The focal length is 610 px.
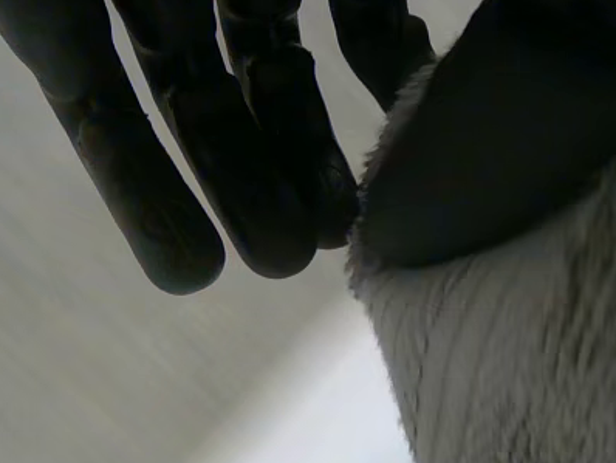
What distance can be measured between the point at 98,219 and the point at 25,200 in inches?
2.48

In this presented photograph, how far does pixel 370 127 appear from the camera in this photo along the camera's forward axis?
0.67 metres

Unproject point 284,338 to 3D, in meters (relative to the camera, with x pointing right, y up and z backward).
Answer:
(-0.025, -0.114, -0.639)

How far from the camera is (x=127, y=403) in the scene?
0.59 m

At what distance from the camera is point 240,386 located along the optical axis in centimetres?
62.4

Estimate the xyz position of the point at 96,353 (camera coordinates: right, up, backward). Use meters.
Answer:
(-0.200, -0.117, -0.581)

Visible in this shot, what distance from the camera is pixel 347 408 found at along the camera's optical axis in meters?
0.56

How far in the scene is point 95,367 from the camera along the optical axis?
1.902ft

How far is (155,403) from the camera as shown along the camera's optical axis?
59.6 centimetres

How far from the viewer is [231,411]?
2.036ft

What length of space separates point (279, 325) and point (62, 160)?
10.29 inches

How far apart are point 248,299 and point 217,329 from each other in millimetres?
43

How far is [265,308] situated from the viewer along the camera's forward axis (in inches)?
24.92

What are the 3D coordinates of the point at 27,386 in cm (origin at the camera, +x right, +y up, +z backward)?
(-25.8, -14.3, -56.2)

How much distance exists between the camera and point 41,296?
0.57 m
